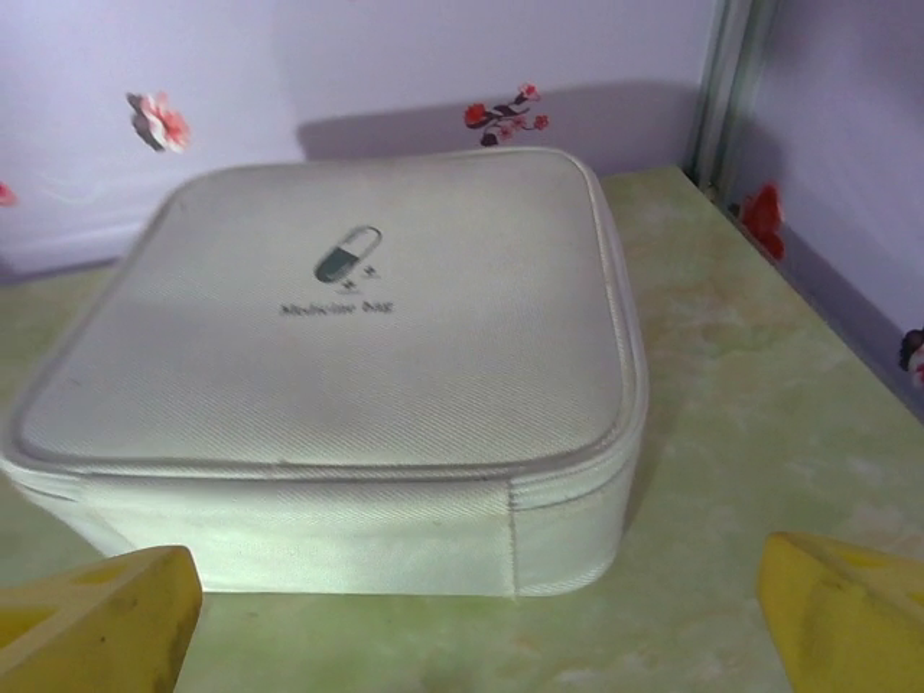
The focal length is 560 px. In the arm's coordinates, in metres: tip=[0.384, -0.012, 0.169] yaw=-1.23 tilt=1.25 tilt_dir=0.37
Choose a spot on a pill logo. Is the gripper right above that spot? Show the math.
Pill logo: pixel (347, 253)
Where the gripper would land: (500, 686)
Gap right in the picture ≈ -0.064 m
Gap up in the picture ≈ 0.186 m
Picture right, in the arm's axes = (cos(yaw), sin(yaw)) = (cos(-1.23), sin(-1.23)) = (0.334, -0.942)
Picture up, in the arm's axes = (-sin(yaw), cos(yaw)) = (0.942, 0.334)
Move = gap right × picture right + gap up × picture up = -0.064 × (0.334, -0.942) + 0.186 × (0.942, 0.334) = (0.154, 0.122) m
Goal = tip + move = (0.384, -0.012) + (0.154, 0.122) = (0.538, 0.110) m
Distance to move = √(0.154² + 0.122²) = 0.196 m
Lined up (within 0.02 m)? 0.196 ≥ 0.02, so no
